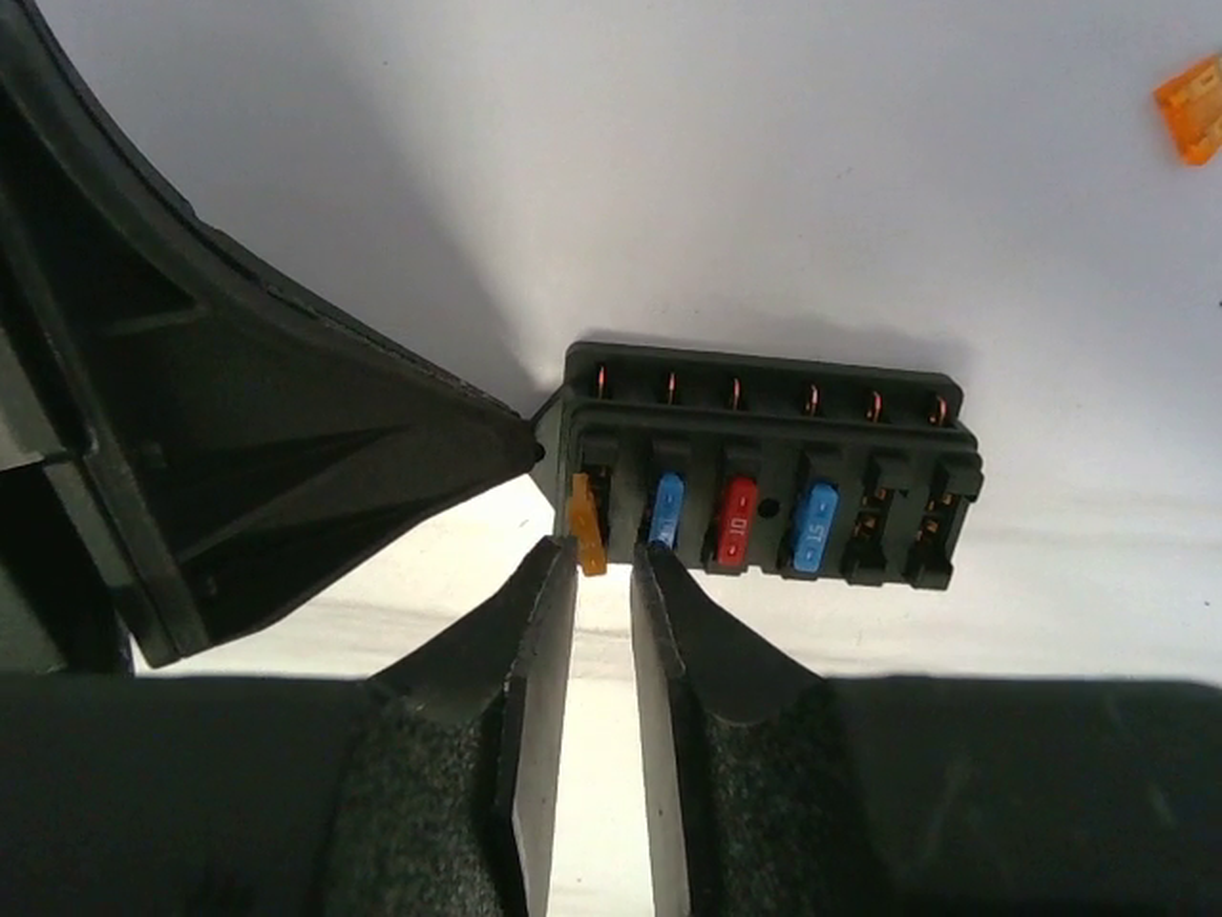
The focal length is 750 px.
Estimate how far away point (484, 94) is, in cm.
15.4
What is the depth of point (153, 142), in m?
0.16
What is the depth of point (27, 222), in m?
0.09
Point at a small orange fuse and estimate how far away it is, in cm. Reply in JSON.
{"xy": [583, 511], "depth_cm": 15.6}
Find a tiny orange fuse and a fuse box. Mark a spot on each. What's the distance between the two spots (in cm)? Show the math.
Tiny orange fuse: pixel (1190, 100), depth ≈ 15.4 cm
Fuse box: pixel (795, 469), depth ≈ 16.4 cm
Offset across the image ≈ 11.1 cm
Depth offset = 16.4 - 15.4 = 1.0 cm
Total distance = √(offset across the image² + depth offset²) = √(11.1² + 1.0²) = 11.1 cm
